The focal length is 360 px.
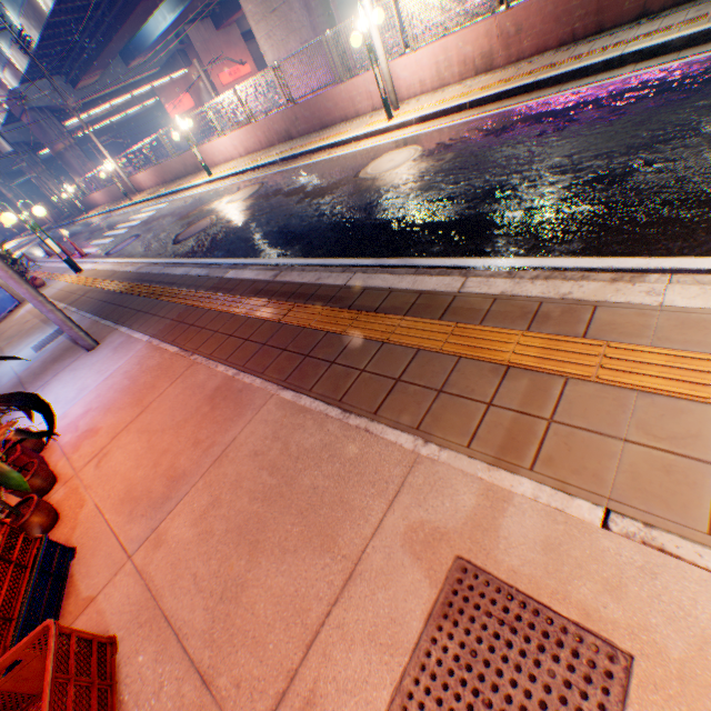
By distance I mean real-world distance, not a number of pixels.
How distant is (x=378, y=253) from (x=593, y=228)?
7.82 ft

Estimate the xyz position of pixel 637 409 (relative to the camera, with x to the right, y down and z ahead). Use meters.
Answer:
(1.47, 0.28, 1.85)

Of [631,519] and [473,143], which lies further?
[473,143]

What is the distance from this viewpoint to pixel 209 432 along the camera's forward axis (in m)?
3.08

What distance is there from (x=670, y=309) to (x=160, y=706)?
11.6 ft

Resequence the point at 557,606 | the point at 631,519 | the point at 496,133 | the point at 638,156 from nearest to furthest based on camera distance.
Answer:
the point at 557,606 → the point at 631,519 → the point at 638,156 → the point at 496,133

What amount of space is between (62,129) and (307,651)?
44.2m

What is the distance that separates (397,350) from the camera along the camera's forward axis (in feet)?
9.50

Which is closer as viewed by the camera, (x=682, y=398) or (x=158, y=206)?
(x=682, y=398)

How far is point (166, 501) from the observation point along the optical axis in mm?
2693

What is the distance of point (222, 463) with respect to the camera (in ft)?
9.01

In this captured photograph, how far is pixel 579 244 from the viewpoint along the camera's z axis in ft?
10.8

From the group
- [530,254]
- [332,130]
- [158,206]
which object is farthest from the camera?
[158,206]

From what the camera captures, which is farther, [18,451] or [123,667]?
[18,451]

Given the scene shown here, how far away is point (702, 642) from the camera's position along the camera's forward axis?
1224 millimetres

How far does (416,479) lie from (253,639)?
3.75ft

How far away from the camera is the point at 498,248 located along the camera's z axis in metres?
3.75

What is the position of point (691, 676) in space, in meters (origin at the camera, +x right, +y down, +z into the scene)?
(1.12, 1.07, 1.18)

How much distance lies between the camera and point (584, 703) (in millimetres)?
1229

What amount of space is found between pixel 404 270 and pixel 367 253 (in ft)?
3.01

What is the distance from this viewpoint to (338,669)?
5.12 ft

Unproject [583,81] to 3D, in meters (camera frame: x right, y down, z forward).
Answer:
(4.09, -4.91, 6.37)

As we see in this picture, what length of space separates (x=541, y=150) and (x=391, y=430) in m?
4.96
